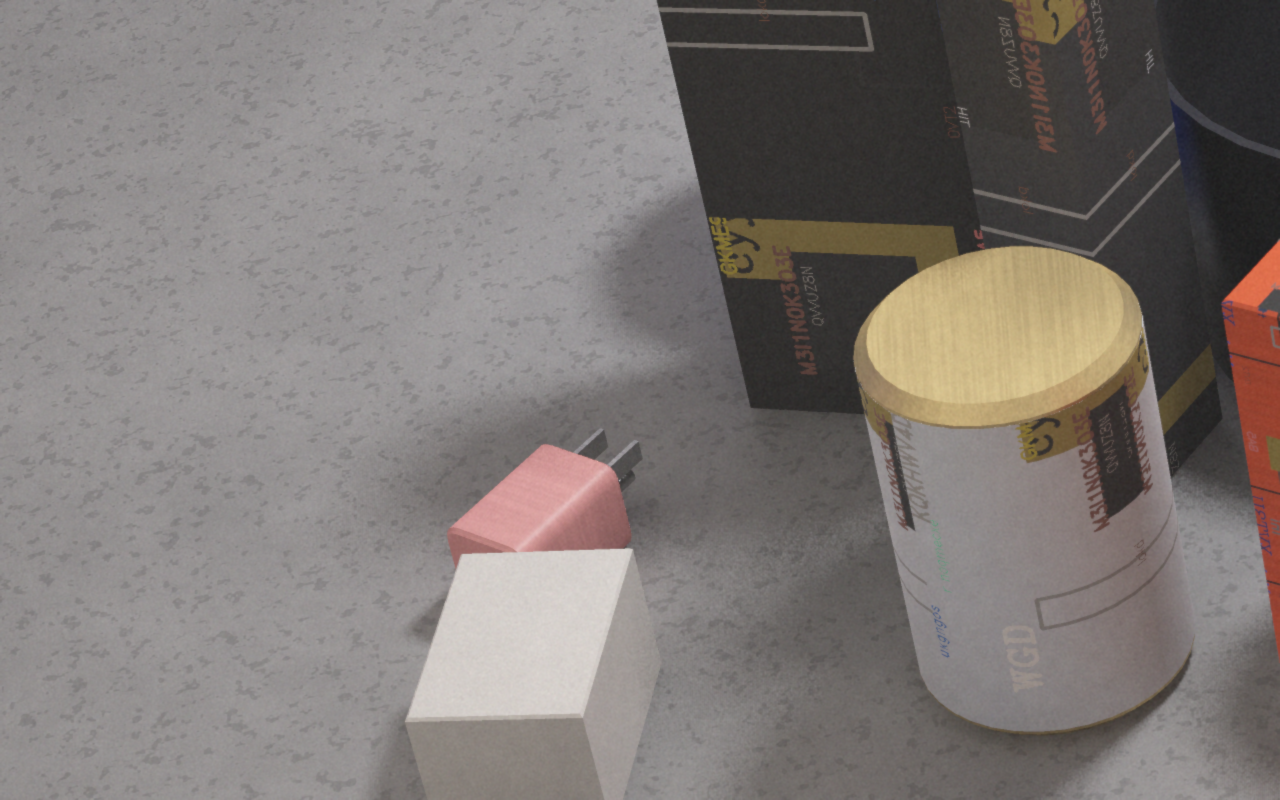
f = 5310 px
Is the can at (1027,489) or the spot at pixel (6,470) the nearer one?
The can at (1027,489).
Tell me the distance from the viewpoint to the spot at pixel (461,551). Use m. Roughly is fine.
1.5 m.
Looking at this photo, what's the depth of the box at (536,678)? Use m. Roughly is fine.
1.4 m.
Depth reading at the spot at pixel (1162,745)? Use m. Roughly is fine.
1.4 m.
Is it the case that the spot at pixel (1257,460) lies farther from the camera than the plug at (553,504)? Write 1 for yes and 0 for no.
0
